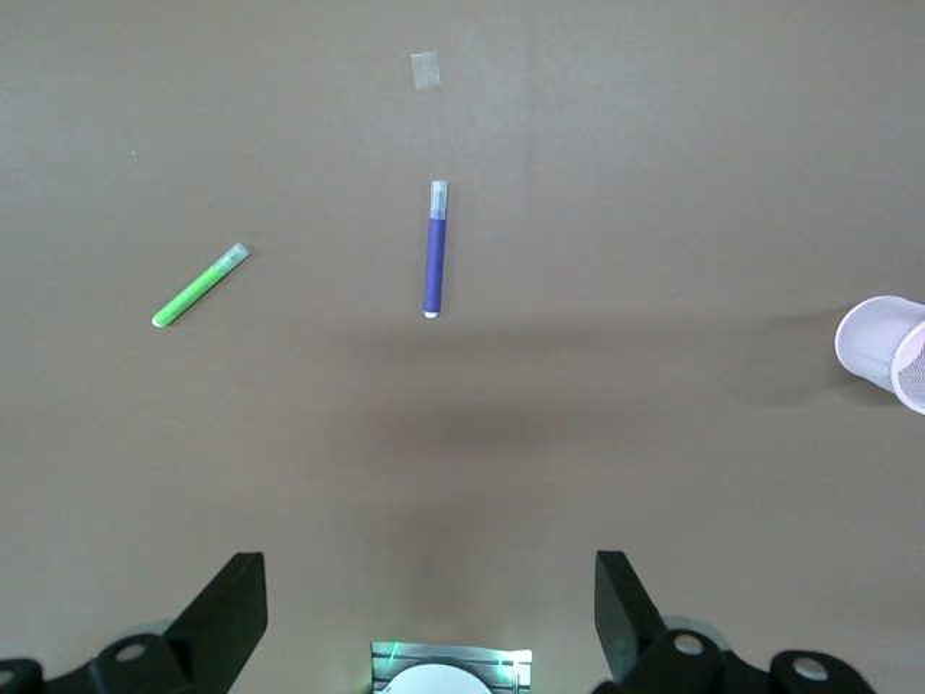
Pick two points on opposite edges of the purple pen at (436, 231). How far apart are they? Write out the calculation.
Actual size ≈ 13.1 cm
Opposite edges: (431, 317), (440, 182)
Apparent size = sqrt((440 - 431)^2 + (317 - 182)^2) = 135 px
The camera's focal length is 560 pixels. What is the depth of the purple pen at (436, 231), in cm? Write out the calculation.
Depth = focal length * actual size / apparent size = 560 * 13.1 / 135 = 54.3 cm
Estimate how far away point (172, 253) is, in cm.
58.0
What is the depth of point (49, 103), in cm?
55.2
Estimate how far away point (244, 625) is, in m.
0.136
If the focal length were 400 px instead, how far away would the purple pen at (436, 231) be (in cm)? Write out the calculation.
Depth = focal length * actual size / apparent size = 400 * 13.1 / 135 = 38.8 cm
